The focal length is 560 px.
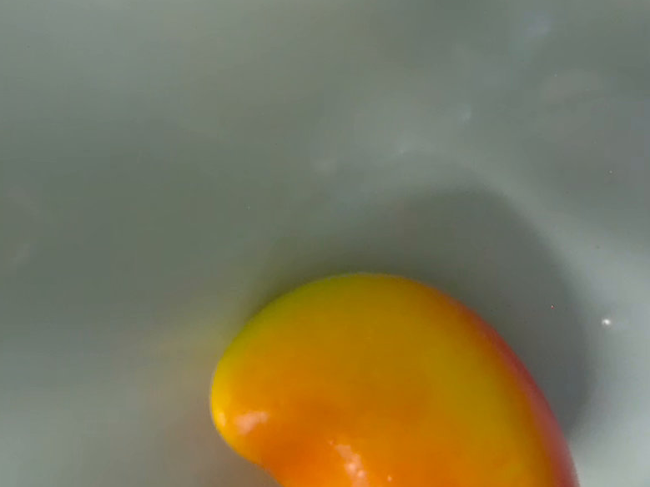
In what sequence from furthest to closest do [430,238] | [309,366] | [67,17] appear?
[430,238] → [309,366] → [67,17]

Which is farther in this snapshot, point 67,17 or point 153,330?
point 153,330

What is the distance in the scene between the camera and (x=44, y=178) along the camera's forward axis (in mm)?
84

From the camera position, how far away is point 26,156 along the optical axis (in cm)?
8.2

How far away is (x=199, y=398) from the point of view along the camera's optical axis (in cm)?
11.1

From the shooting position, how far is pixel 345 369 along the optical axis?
9.6 centimetres

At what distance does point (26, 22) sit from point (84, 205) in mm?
23

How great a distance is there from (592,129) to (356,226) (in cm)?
5.2

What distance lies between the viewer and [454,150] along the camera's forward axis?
0.113 meters

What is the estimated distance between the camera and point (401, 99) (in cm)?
10.6

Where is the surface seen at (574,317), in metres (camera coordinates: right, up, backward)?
(0.058, -0.016, -0.121)

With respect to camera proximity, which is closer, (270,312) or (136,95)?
(136,95)

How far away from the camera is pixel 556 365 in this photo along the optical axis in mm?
126

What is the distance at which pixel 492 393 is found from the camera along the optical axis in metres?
0.096

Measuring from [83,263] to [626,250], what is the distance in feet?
0.328

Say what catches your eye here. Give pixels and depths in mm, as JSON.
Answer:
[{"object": "pale green dish", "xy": [57, 117], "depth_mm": 82}]

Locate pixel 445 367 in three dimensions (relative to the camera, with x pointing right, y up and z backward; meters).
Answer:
(0.021, -0.020, -0.095)

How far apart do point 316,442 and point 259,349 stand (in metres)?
0.017
